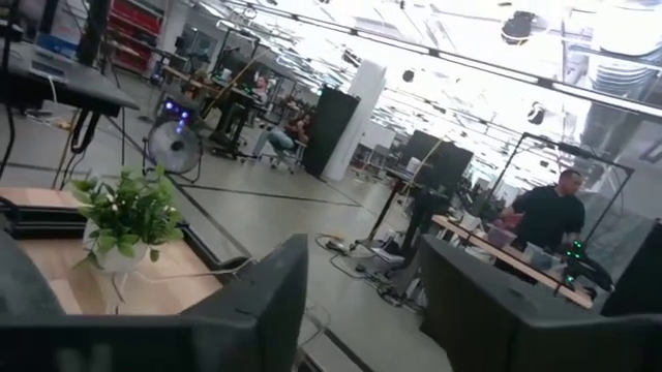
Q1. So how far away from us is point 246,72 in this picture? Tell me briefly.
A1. Point 246,72 is at a depth of 4.51 m.

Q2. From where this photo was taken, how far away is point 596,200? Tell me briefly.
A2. From the viewpoint of this photo, point 596,200 is 3.23 m away.

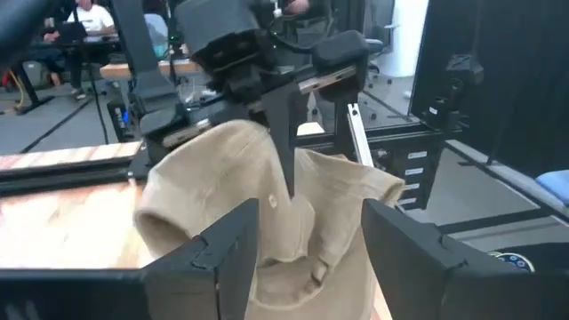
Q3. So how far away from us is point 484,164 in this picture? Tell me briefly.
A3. Point 484,164 is at a depth of 2.18 m.

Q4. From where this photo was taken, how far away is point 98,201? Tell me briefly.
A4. From the viewpoint of this photo, point 98,201 is 0.50 m away.

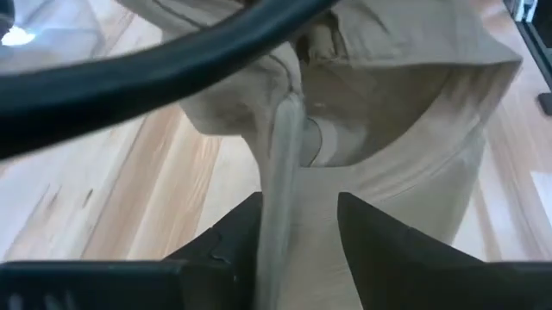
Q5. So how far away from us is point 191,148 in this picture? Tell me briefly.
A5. Point 191,148 is at a depth of 0.25 m.

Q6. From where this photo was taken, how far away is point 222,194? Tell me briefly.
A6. From the viewpoint of this photo, point 222,194 is 0.23 m away.

